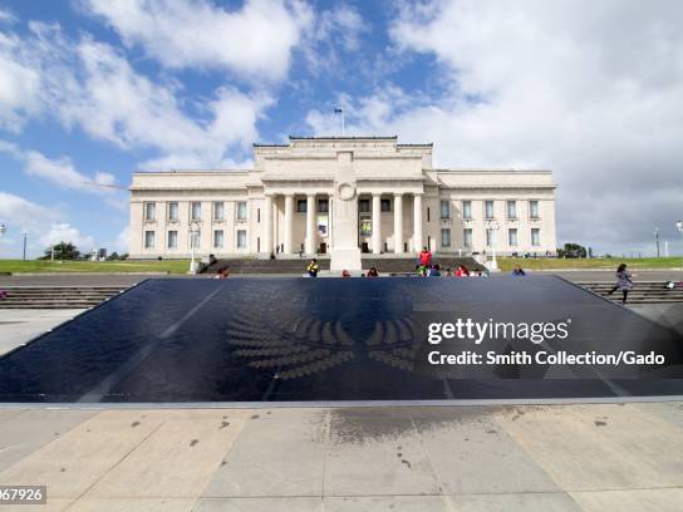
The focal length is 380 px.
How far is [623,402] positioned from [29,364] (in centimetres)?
859

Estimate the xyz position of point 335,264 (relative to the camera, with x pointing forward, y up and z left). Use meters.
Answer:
(22.28, -0.47, 0.33)

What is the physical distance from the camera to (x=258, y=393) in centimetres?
517

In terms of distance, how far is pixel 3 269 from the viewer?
3814cm

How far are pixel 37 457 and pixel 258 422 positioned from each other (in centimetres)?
211

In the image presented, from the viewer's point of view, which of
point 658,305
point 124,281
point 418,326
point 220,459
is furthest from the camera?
point 124,281

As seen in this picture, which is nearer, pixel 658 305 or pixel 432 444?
pixel 432 444

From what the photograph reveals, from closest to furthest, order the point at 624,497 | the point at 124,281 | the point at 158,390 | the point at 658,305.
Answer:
the point at 624,497, the point at 158,390, the point at 658,305, the point at 124,281

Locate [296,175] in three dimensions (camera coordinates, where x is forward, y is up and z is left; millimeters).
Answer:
(58388, 12535, 6880)

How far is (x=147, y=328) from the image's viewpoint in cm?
672

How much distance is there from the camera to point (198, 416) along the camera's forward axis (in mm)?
4689

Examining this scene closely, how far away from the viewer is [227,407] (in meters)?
4.90

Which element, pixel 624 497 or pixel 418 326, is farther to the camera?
pixel 418 326

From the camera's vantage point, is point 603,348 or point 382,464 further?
point 603,348

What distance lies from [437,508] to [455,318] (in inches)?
154

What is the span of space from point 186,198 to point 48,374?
65492mm

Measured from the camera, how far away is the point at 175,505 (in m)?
2.88

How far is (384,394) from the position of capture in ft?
17.0

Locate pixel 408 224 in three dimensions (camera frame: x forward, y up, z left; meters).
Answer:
(63.80, 5.44, -11.37)

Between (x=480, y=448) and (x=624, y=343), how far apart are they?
13.0 feet

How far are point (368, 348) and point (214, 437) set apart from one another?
2.77 m

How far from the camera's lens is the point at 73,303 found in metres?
21.1

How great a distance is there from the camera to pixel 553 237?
6525 cm
